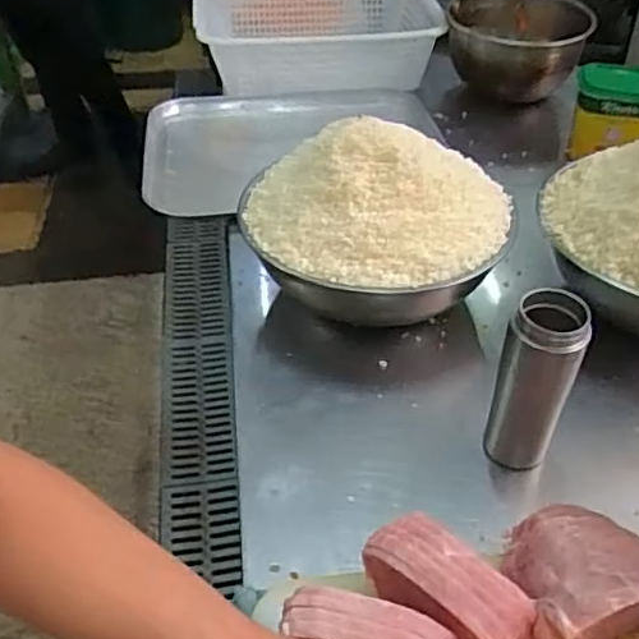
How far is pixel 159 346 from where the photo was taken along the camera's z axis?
6.852 ft

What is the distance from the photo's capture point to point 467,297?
32.22 inches

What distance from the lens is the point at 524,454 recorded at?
67.0 cm

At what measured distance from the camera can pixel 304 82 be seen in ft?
4.401

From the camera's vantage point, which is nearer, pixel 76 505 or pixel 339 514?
pixel 76 505

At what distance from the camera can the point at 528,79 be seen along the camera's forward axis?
4.081 ft

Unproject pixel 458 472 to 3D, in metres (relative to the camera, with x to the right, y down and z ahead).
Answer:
(0.130, 0.143, 0.666)

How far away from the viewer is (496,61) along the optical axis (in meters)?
1.250

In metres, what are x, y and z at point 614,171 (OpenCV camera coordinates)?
(0.325, -0.163, 0.783)

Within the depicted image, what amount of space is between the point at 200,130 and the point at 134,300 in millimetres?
1237

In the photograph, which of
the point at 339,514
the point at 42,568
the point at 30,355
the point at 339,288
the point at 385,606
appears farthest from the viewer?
the point at 30,355

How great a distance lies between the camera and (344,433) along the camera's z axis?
0.720 metres

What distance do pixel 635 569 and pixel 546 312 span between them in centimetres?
21.6

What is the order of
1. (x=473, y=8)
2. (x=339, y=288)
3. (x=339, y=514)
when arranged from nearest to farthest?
(x=339, y=514), (x=339, y=288), (x=473, y=8)

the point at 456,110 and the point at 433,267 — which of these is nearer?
the point at 433,267

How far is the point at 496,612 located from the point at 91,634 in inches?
10.61

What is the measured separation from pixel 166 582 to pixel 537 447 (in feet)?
1.274

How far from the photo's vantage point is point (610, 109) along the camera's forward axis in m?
1.076

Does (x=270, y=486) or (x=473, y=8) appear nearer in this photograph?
(x=270, y=486)

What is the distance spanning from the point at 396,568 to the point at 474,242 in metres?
0.362

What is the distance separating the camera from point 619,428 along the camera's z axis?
0.731 m

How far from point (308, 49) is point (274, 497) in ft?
2.853

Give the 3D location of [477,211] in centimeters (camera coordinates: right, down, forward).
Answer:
(16.8, -11.5, 75.6)
